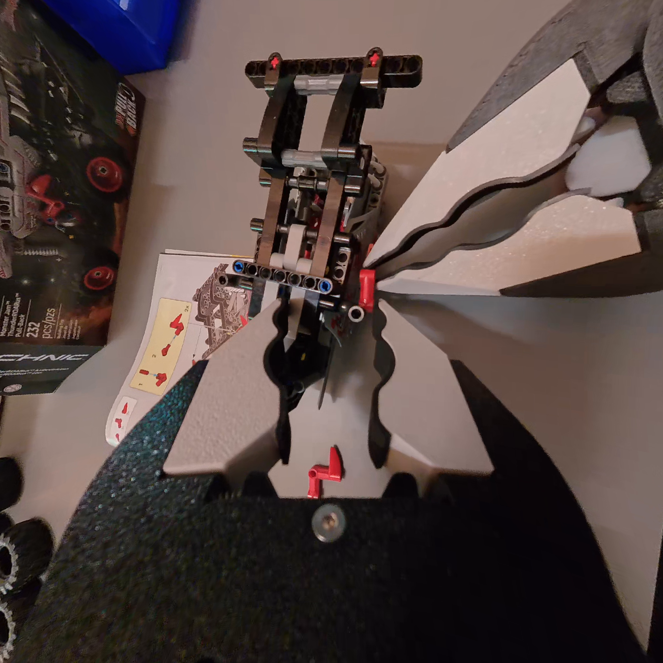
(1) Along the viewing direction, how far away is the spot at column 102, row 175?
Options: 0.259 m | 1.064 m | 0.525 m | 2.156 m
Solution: 0.259 m
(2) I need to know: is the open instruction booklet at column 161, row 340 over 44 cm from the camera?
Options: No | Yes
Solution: No
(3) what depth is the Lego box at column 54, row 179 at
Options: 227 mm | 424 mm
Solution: 227 mm
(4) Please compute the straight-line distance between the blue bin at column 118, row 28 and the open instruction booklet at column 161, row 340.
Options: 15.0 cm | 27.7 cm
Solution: 27.7 cm
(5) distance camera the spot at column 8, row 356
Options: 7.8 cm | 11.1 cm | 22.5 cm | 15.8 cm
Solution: 22.5 cm
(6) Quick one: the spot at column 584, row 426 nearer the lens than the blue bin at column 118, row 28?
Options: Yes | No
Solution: Yes
